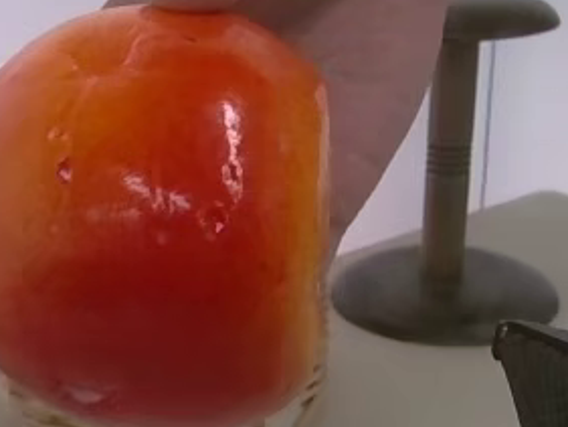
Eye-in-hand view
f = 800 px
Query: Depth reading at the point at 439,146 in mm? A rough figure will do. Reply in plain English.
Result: It's about 626 millimeters away.
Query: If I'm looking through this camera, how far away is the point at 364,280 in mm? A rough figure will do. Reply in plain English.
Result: 650 millimeters from the camera.
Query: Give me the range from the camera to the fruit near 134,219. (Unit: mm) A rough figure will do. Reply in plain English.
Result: Estimated at 99 millimeters.
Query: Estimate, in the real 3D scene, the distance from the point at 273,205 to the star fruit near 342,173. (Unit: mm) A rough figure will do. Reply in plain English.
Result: I can't spot any star fruit.
